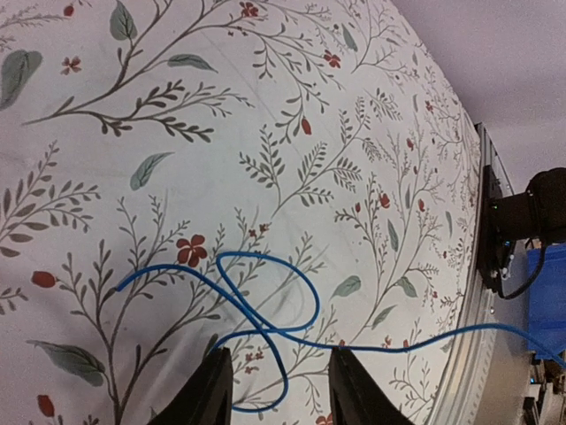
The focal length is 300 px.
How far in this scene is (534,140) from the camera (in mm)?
430

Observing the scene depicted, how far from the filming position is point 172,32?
13.8 cm

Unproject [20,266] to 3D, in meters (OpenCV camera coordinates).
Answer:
(-0.095, 0.021, 0.081)

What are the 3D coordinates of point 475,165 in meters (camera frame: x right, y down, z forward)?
(0.282, -0.062, 0.372)

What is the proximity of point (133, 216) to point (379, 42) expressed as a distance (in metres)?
0.30

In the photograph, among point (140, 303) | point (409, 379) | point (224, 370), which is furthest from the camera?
point (409, 379)

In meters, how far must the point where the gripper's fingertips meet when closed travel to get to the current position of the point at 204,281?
0.05

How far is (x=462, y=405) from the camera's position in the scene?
0.769 feet

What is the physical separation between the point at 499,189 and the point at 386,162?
1.082 feet

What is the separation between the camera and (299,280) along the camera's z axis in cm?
15.1

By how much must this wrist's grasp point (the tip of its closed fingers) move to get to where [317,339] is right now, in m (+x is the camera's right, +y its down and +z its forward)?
(0.019, 0.018, 0.055)

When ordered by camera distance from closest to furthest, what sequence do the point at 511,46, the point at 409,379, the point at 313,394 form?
the point at 313,394 < the point at 409,379 < the point at 511,46

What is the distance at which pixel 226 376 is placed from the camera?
0.261ft

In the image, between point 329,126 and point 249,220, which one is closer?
point 249,220

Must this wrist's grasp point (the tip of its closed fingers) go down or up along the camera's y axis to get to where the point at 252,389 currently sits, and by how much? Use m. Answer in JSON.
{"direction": "down", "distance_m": 0.032}

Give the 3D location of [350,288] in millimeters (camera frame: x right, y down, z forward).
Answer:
(42, 47, 171)

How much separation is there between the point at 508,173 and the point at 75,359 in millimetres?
720

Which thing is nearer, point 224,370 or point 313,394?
point 224,370

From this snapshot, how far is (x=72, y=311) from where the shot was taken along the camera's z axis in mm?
89

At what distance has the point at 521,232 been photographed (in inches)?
11.94

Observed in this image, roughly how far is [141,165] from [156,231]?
29 mm

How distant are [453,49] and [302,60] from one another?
1.216 ft

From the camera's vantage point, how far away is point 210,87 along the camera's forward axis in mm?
145

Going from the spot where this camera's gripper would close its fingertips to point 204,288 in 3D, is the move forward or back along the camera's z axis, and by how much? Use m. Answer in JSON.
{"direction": "forward", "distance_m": 0.029}

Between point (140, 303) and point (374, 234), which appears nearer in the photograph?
point (140, 303)

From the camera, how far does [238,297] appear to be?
13.0 cm

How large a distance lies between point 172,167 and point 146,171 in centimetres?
1.2
